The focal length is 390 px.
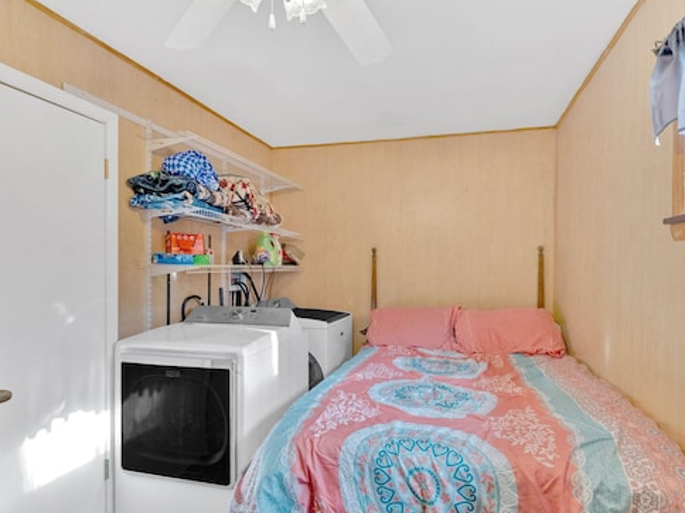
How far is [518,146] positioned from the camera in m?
3.02

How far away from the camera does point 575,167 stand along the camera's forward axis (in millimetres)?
2430

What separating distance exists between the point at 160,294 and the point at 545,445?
1.98 metres

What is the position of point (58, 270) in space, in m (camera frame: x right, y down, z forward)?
(-1.13, 0.06, 1.56)

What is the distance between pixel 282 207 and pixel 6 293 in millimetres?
2371

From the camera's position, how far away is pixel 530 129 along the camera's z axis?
9.82ft

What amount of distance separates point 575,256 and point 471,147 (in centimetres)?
120

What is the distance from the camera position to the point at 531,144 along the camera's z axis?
118 inches

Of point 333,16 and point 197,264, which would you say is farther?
point 197,264

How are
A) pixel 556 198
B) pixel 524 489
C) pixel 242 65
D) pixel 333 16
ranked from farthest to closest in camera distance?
1. pixel 556 198
2. pixel 242 65
3. pixel 333 16
4. pixel 524 489

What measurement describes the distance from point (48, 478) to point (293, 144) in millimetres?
2807

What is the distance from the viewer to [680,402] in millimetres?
1272

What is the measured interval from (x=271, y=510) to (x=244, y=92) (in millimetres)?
2212

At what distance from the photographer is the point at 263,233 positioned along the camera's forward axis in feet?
9.76

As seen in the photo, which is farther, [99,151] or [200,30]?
[99,151]

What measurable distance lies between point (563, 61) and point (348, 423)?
6.82ft

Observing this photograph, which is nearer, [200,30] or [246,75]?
[200,30]

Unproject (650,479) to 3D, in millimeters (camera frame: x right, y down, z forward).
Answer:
(857, 622, 1057)

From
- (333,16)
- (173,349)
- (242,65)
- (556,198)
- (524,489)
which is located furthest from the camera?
(556,198)

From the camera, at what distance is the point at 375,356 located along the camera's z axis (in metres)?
2.42

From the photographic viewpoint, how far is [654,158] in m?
1.43

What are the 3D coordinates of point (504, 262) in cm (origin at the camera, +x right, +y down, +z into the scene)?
(128, 5, 304)

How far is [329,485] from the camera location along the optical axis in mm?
1261
